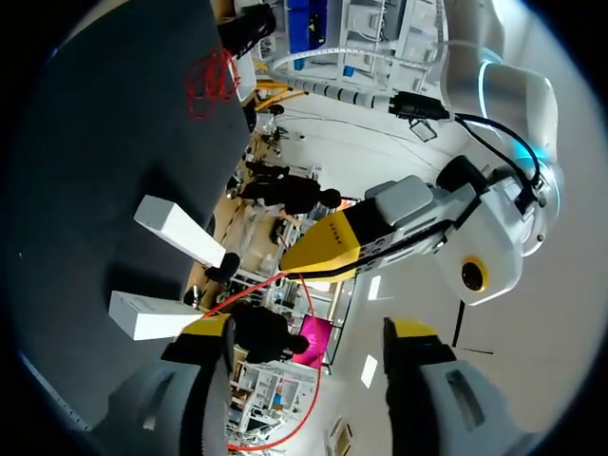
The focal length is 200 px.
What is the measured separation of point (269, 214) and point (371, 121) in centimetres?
171.7

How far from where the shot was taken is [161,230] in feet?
0.957

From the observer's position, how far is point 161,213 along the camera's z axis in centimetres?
30.4

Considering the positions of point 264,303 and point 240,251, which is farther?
point 240,251

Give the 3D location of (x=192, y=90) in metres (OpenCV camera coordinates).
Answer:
(-0.287, -0.349, 0.336)

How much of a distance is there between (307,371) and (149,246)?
202.06 inches

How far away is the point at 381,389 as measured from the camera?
2.273 metres

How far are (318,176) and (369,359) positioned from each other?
3733mm

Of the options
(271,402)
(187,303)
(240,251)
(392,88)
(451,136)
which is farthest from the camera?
(271,402)

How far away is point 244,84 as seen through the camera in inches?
54.32

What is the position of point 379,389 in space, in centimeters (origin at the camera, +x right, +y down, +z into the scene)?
(111.8, 250.6, 231.0)

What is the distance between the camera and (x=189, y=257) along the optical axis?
543 mm

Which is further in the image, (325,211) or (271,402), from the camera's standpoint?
(271,402)

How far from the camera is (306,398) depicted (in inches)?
138.35

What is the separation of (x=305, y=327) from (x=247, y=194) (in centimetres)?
158.2

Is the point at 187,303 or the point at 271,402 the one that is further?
the point at 271,402

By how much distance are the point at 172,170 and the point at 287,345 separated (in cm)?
157.6

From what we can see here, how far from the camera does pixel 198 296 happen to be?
183.8cm

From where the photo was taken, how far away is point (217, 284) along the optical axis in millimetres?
2250

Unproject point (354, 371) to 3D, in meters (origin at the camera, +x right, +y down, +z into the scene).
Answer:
(1.025, 3.135, 3.632)

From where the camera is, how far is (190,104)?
353 millimetres

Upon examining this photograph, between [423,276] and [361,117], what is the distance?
235.3cm

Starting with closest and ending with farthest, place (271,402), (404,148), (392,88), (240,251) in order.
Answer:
(392,88), (404,148), (240,251), (271,402)
